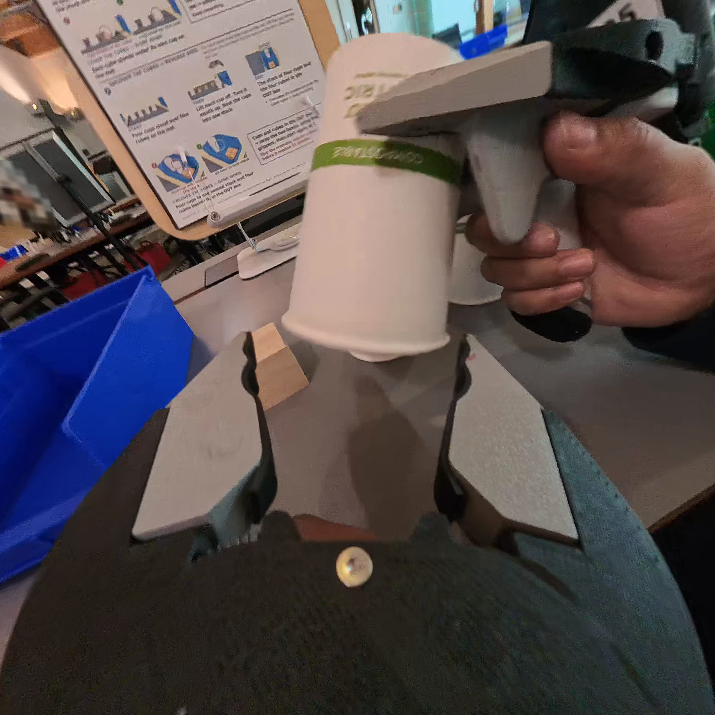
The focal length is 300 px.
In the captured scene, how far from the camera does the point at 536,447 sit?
2.98 inches

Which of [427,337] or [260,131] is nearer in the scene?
[427,337]

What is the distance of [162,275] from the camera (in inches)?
140.76

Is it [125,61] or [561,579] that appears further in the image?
[125,61]

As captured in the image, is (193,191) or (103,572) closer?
(103,572)

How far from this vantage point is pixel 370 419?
9.32 inches

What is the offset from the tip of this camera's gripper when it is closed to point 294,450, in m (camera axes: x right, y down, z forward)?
(-0.050, 0.089, 0.086)

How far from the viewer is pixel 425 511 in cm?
17.8

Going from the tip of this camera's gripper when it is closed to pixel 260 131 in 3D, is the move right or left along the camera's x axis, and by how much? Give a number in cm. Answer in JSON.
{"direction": "left", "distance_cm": 13.4}

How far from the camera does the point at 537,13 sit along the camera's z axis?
2.034 meters

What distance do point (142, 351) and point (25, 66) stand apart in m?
8.283

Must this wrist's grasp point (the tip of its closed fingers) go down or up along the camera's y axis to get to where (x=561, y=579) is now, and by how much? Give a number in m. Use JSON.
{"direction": "down", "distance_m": 0.053}

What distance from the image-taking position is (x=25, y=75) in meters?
4.763

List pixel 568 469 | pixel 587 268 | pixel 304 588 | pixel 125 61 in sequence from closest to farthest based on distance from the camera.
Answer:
pixel 304 588, pixel 568 469, pixel 587 268, pixel 125 61

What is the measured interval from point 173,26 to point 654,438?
0.629 meters

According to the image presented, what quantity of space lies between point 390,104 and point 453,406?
9.6cm

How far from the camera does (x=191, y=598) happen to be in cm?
4.6

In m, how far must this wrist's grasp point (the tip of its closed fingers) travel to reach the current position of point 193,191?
0.406

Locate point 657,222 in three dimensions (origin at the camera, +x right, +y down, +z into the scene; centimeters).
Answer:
(13.3, -6.0, 13.3)

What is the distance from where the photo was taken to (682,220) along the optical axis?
13.0 cm

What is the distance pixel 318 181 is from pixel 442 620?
0.442 ft

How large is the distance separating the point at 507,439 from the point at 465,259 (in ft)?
0.885

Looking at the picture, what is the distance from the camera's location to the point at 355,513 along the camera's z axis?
19.0 centimetres

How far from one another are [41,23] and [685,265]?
27.852 ft

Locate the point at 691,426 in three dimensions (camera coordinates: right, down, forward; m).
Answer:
(0.184, 0.038, 0.166)

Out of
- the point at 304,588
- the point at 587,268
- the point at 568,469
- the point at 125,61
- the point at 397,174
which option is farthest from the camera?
the point at 125,61

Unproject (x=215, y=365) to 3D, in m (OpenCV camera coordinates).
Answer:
(-0.049, 0.003, 0.104)
